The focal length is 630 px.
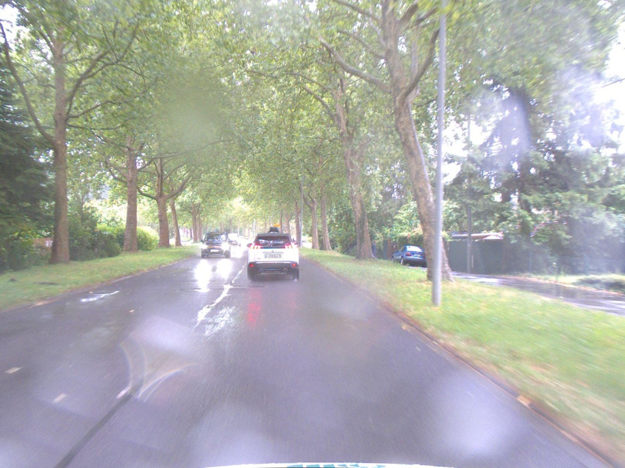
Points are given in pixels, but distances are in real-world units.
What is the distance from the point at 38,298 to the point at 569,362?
444 inches

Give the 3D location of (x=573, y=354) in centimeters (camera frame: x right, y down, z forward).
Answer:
(305, 135, 744)

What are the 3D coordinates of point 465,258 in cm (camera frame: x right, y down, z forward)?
(883, 137, 3671)

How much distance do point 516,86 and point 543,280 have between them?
785 cm

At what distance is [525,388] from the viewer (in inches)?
243

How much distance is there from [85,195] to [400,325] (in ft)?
146

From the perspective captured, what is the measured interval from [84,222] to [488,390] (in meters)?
45.8

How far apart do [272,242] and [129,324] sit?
10.2m

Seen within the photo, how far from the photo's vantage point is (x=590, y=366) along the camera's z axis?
22.6ft

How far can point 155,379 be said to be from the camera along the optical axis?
21.9 feet

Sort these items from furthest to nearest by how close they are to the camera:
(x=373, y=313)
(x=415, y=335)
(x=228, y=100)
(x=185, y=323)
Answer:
1. (x=228, y=100)
2. (x=373, y=313)
3. (x=185, y=323)
4. (x=415, y=335)

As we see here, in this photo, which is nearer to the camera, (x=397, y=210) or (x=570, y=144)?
(x=570, y=144)

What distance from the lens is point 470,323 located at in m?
10.2

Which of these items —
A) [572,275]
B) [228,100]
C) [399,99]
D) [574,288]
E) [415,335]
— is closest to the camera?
[415,335]

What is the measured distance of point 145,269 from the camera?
84.3 ft

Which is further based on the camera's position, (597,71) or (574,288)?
(574,288)

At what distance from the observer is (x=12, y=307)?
1238 centimetres

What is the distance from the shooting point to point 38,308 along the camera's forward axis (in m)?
12.8

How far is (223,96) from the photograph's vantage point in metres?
41.1

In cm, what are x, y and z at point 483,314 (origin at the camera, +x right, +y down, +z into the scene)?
(295, 132, 1095)

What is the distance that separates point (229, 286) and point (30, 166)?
10.7 metres

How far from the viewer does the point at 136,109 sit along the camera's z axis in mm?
28358

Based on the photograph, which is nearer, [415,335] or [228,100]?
[415,335]
